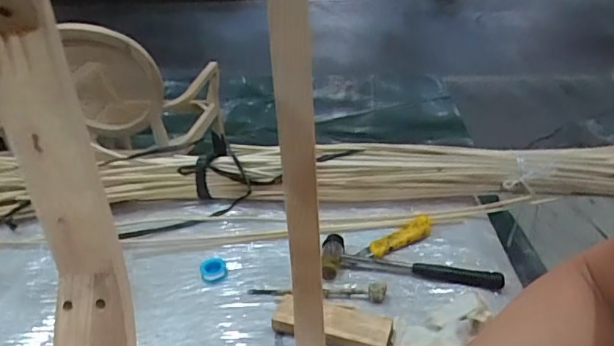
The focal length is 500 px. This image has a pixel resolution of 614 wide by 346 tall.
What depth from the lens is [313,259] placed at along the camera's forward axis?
0.489 metres

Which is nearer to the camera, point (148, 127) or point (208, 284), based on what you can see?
point (208, 284)

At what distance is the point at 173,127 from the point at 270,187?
1.816 m

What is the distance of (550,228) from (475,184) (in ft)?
3.859

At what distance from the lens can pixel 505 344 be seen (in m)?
0.376

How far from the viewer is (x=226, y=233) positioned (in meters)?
0.898

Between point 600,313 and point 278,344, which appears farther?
point 278,344

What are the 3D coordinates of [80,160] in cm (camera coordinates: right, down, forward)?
(-19.0, -1.1, 42.4)

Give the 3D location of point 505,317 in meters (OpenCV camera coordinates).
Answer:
(0.159, 0.116, 0.405)

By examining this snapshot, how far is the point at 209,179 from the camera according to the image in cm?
96.3

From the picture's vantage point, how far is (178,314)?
2.471 ft

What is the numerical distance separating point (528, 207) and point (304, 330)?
24.78 inches

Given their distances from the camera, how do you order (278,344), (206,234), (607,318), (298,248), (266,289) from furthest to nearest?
(206,234)
(266,289)
(278,344)
(298,248)
(607,318)

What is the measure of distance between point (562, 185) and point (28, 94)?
34.78 inches

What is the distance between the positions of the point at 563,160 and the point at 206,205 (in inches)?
26.60

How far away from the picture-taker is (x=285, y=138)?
0.414 metres

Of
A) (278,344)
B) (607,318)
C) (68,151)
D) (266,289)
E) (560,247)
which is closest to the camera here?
(607,318)

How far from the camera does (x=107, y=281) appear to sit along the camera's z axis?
0.466 metres

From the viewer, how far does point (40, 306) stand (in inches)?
31.60

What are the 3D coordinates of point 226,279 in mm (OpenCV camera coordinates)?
(-128, 171, 807)

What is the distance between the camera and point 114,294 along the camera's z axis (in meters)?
0.464

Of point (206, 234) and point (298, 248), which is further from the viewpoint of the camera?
point (206, 234)

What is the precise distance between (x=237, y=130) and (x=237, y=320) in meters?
2.275
